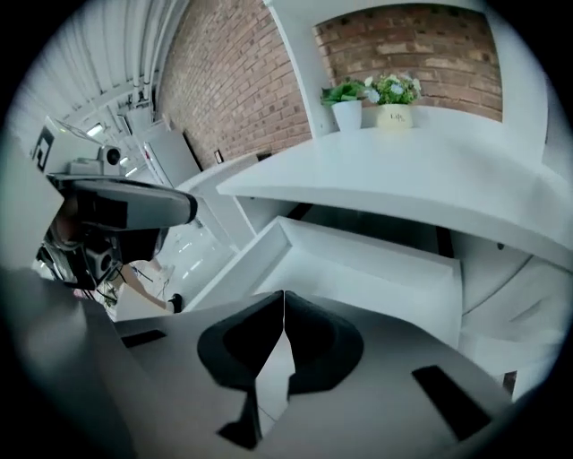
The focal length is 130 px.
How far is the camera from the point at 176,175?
1518 millimetres

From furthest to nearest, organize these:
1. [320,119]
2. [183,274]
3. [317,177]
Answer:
[183,274] → [320,119] → [317,177]

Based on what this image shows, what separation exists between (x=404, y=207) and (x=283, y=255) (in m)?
0.28

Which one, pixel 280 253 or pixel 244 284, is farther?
pixel 280 253

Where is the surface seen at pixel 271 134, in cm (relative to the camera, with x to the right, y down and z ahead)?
(-9.6, -62.5, 80.9)

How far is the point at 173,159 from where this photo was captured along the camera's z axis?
1425 millimetres

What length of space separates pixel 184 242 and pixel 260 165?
2283mm

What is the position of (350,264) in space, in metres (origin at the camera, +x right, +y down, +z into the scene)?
(0.124, 0.071, 0.239)

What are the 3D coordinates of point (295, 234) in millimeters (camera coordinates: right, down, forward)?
(20, 17, 300)

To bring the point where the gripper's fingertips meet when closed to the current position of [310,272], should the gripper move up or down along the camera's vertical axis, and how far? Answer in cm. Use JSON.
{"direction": "down", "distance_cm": 4.2}

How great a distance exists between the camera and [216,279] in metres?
0.22

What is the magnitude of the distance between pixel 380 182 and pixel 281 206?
0.27 m

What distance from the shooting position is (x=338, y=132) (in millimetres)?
427

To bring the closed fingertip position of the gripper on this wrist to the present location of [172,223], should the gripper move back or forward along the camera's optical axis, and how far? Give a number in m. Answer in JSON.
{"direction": "back", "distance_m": 0.021}

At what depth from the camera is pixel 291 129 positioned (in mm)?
708

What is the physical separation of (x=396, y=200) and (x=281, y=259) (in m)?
0.28

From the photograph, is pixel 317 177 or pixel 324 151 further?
pixel 324 151

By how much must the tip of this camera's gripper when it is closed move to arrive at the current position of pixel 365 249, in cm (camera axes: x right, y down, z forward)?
(13.6, -1.6, 9.1)

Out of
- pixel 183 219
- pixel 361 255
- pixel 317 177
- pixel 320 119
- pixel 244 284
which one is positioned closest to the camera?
pixel 183 219

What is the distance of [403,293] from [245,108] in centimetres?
122.4

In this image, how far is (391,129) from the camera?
11.64 inches

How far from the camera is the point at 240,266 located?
0.812 ft

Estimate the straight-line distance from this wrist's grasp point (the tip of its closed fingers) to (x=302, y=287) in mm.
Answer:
160

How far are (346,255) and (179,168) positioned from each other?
2.25m

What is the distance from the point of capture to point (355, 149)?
16.1 cm

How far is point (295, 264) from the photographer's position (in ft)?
0.97

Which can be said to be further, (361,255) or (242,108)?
(242,108)
